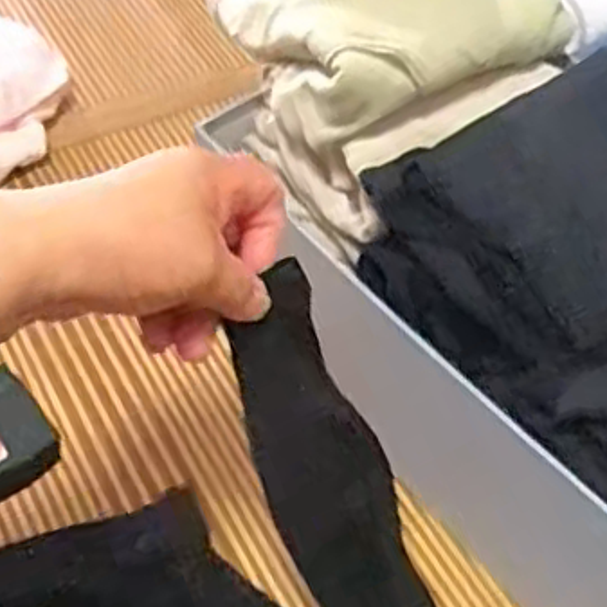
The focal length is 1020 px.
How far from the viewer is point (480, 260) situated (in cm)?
49.5

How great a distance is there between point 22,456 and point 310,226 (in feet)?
0.917

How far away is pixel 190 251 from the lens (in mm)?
350

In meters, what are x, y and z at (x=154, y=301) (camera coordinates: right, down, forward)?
(-0.053, -0.001, 0.359)

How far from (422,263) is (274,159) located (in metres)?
0.118

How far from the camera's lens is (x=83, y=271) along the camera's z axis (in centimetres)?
33.9

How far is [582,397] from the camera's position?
0.441m

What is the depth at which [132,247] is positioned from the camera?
34.3 centimetres

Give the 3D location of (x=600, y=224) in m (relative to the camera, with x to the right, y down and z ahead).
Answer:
(0.142, -0.038, 0.489)

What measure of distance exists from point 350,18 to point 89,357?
0.216m

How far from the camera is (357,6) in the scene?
20.40 inches

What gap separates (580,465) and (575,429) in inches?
0.59

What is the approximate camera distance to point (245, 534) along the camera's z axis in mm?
491

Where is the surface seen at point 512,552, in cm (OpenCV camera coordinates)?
(12.4, 14.6, 62.1)

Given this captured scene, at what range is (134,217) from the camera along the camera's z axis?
1.134 feet

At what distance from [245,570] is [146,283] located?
0.196 meters

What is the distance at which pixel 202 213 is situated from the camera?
355mm

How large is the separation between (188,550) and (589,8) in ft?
1.634
